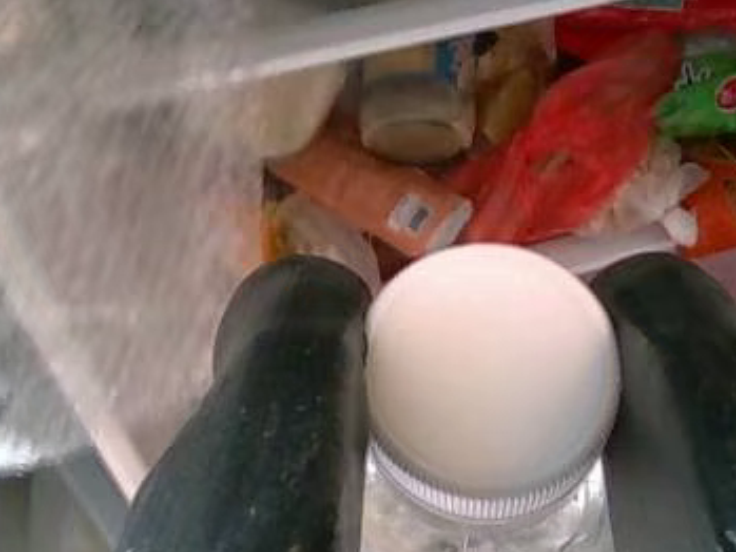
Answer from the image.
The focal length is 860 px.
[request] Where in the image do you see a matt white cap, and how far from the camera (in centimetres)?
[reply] [492, 367], 8.8 centimeters
